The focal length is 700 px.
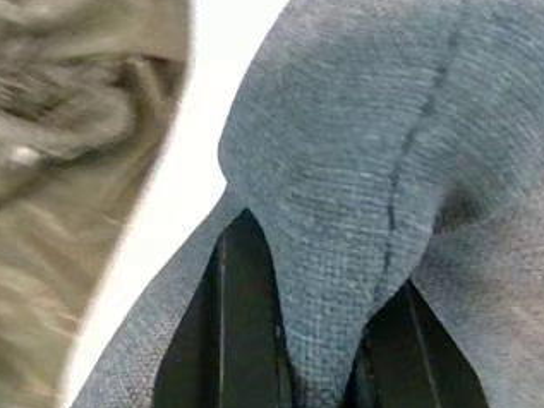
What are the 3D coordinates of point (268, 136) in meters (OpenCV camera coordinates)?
(0.000, -0.008, 0.082)

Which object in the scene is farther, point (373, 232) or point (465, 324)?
point (465, 324)

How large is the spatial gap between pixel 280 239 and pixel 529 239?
4.1 cm

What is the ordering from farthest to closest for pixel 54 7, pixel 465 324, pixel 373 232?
1. pixel 54 7
2. pixel 465 324
3. pixel 373 232

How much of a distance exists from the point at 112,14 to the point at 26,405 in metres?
0.450

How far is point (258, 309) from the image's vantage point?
0.246ft

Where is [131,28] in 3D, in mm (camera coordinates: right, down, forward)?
(-134, -168, 644)

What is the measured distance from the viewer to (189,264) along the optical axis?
0.121 meters

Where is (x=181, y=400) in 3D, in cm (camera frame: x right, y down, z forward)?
(-0.9, 1.9, 6.9)

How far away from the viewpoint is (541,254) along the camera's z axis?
0.101 m

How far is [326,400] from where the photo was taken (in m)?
0.075

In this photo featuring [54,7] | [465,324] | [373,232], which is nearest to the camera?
[373,232]

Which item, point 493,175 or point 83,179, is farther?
point 83,179

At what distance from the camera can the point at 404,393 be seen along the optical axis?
0.071 meters

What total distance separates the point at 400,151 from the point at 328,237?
0.012 m

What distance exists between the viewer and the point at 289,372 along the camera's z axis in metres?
0.073

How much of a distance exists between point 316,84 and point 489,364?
0.056 m

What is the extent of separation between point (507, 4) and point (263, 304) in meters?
0.043

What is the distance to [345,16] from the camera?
8.0cm

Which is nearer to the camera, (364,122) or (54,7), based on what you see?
(364,122)

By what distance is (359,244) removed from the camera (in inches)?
2.85

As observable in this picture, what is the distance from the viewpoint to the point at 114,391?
0.105 m

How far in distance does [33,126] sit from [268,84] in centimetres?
55.5
